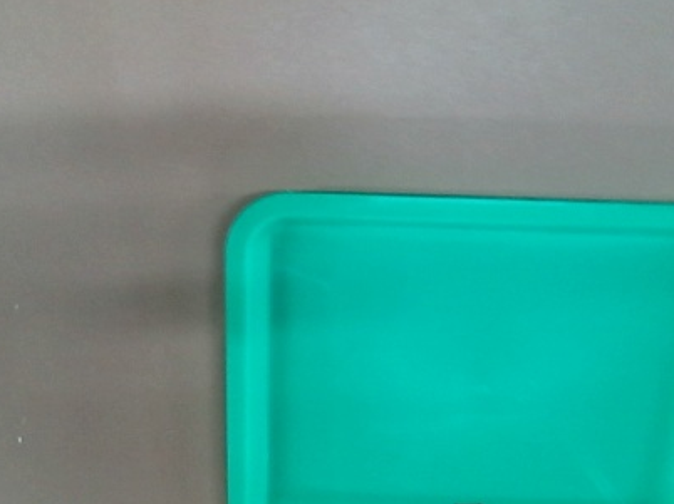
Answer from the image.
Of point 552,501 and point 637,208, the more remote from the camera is point 552,501.
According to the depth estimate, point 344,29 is 14.7 inches from the camera.
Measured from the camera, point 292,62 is 14.9 inches away.
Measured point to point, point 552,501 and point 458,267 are 7.4 inches apart.
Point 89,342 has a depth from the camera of 16.3 inches.
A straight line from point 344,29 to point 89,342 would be 9.9 inches long.
